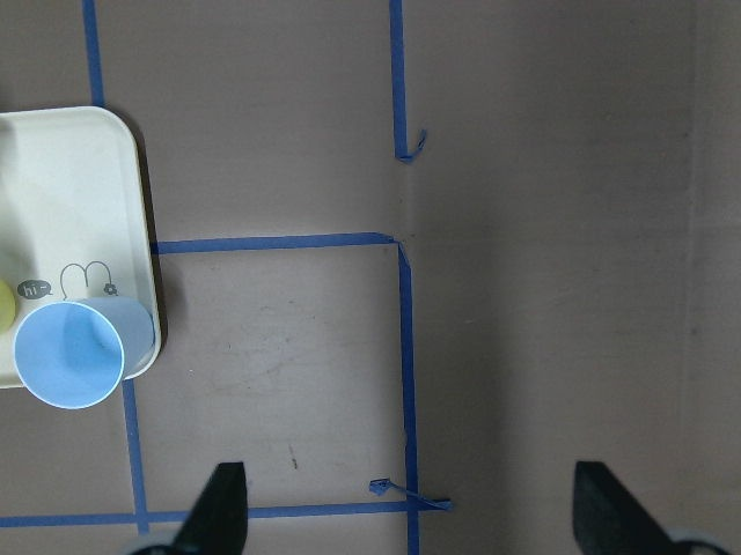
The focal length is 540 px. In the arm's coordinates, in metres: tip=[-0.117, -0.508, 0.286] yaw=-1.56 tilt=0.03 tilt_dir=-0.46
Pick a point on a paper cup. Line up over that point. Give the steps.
Paper cup: at (75, 349)
Spot straight below the gripper: (385, 318)
Gap right in the image ≈ -0.248 m
Gap up in the image ≈ -0.016 m
Image right, in the arm's axes = (cos(yaw), sin(yaw)) = (cos(-1.56), sin(-1.56)) = (0.011, -1.000)
Image up, in the arm's axes = (-sin(yaw), cos(yaw)) = (1.000, 0.011)
Move = gap right × image right + gap up × image up = -0.248 × (0.011, -1.000) + (-0.016) × (1.000, 0.011) = (-0.019, 0.248) m
Goal = tip + move = (-0.117, -0.508) + (-0.019, 0.248) = (-0.136, -0.260) m
Length of the move = √((-0.019)² + 0.248²) = 0.249 m
Lined up before moving (within 0.02 m)? 0.249 ≥ 0.02, so no
